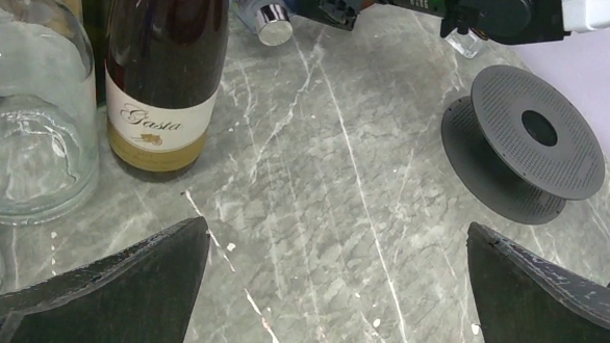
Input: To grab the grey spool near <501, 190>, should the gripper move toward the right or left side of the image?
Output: right
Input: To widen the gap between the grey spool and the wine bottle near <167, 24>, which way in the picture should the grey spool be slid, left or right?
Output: right
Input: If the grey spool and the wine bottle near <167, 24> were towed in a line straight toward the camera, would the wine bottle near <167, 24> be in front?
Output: yes
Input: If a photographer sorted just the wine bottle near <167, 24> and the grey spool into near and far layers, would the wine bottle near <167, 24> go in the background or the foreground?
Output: the foreground
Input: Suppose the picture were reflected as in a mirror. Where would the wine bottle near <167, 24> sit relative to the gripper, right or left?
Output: right
